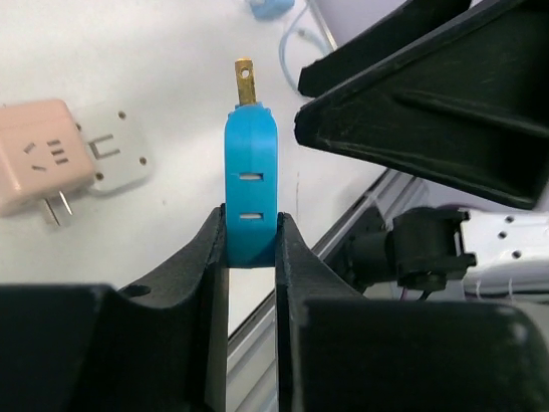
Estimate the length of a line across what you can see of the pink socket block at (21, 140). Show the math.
Real size ≈ 5.9 cm
Edges: (9, 106), (42, 198)
Size in pixels = √((42 - 9)² + (198 - 106)²) = 98 px
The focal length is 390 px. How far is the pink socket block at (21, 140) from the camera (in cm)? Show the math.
Depth = focal length · real size / size in pixels = 390 · 5.9 / 98 = 23.5 cm
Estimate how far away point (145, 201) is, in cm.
34.2
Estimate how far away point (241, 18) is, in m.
0.504
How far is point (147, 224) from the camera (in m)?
0.338
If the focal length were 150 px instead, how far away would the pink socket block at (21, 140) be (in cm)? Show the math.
Depth = focal length · real size / size in pixels = 150 · 5.9 / 98 = 9.0 cm
